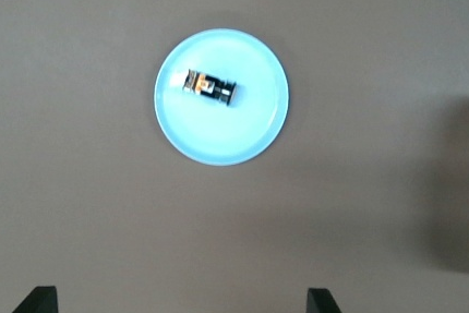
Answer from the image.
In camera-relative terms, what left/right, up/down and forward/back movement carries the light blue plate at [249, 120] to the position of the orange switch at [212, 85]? Left: 5.3 centimeters, up: 4.3 centimeters, back: 3.9 centimeters.
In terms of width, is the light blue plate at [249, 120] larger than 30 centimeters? No.
